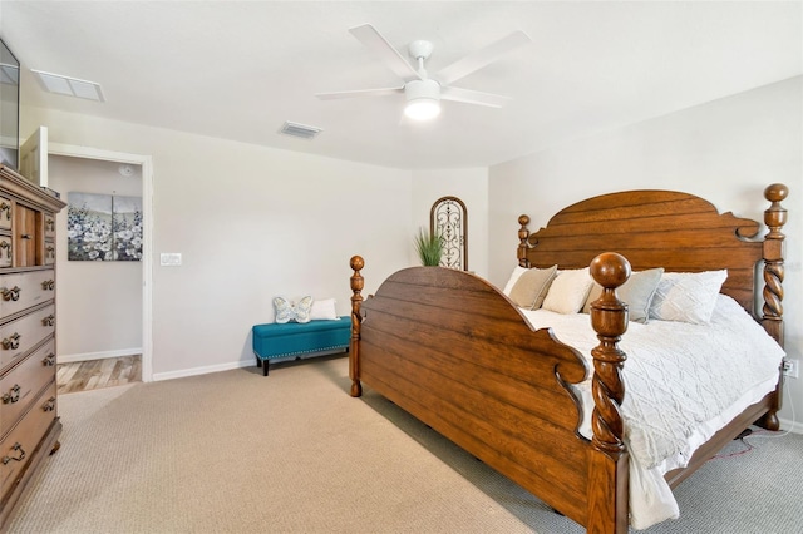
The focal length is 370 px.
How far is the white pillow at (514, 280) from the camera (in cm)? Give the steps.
Edges: (523, 267), (503, 293)
Actual size ≈ 31.8 cm
Size in the image = sqrt((523 - 503)^2 + (293 - 267)^2) = 33 px
Distance from the camera = focal length * actual size / size in the image = 370 * 31.8 / 33 = 356.5 cm
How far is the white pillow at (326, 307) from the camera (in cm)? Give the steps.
Edges: (310, 317), (339, 317)
Actual size ≈ 32.2 cm
Size in the image = 339 - 310 = 29 px
Distance from the camera = focal length * actual size / size in the image = 370 * 32.2 / 29 = 410.8 cm
